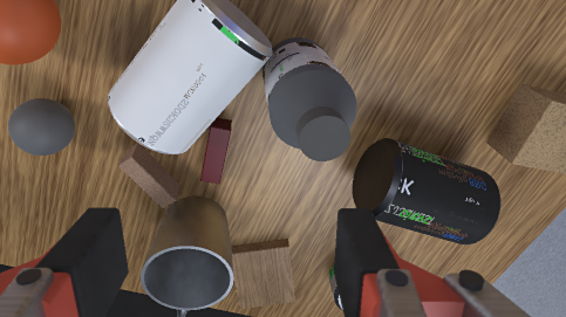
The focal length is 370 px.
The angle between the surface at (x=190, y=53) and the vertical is 72°.
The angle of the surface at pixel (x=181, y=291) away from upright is 4°.
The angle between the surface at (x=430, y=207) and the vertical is 80°.
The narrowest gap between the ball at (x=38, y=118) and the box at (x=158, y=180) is 0.043 m.
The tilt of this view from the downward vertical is 32°.
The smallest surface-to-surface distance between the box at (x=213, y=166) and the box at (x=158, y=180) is 0.029 m.
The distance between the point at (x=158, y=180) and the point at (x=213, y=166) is 0.052 m.
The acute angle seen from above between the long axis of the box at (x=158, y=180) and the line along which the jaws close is 57°.
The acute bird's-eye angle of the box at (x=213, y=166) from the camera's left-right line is 75°.
